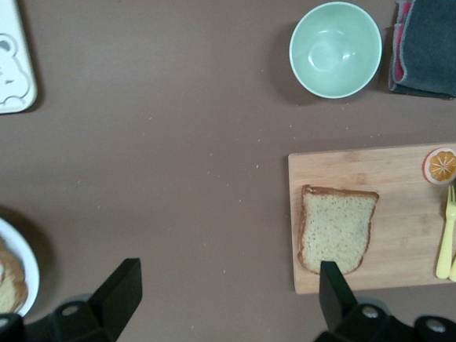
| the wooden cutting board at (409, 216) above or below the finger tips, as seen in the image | above |
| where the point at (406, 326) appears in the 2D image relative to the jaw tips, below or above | below |
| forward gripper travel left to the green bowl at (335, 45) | 28.4 cm |
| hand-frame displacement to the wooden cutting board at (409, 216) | 26.3 cm right / 7.1 cm down / 30.8 cm forward |
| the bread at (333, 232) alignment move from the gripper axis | 13.9 cm right / 9.1 cm down |
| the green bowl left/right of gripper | right |
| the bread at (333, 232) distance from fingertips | 33.8 cm |
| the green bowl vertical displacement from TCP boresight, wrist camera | 18.5 cm up |
